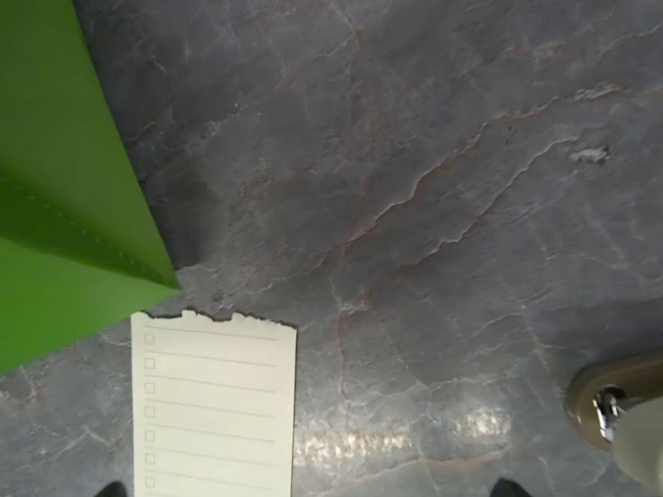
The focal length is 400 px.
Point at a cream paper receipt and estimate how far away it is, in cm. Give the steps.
Location: (214, 373)
Endpoints: (134, 473), (290, 478)
Apparent size = √((290 - 134)² + (478 - 473)²) = 156 px
True size ≈ 6.9 cm
Distance from the camera = focal length × true size / apparent size = 400 × 6.9 / 156 = 17.7 cm
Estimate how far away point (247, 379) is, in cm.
16.3
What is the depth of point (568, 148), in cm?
13.7
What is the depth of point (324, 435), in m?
0.16
